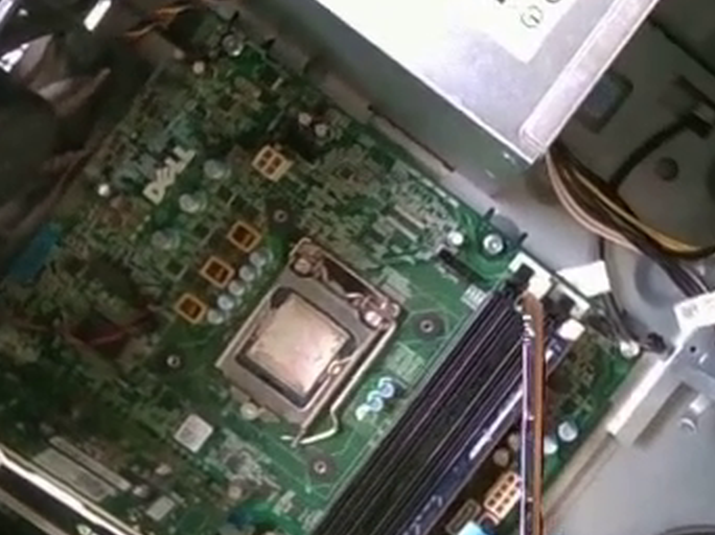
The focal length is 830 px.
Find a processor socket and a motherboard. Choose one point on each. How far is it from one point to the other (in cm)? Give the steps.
Processor socket: at (323, 322), depth ≈ 33.9 cm
Motherboard: at (220, 425), depth ≈ 34.6 cm
Offset across the image ≈ 6.2 cm
Depth offset = 34.6 − 33.9 = 0.7 cm
Straight-line distance = √(offset across the image² + depth offset²) = √(6.2² + 0.7²) = 6.2 cm
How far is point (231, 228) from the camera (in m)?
0.337
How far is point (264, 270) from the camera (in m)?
0.340
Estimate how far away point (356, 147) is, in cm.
33.7
